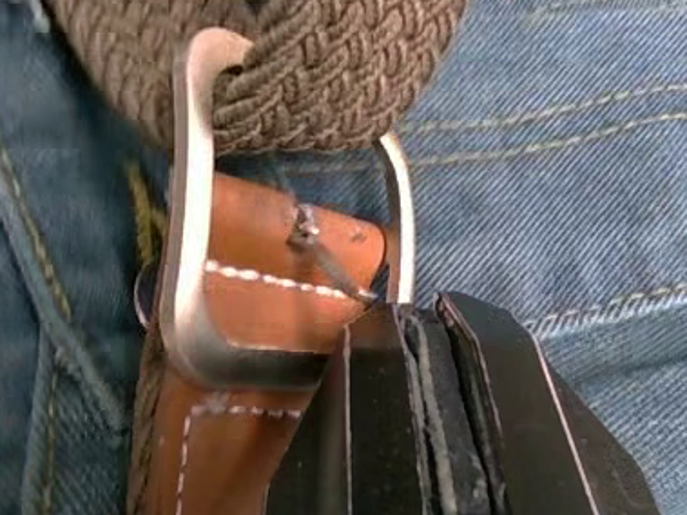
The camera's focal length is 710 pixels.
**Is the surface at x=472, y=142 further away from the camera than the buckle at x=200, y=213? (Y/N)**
Y

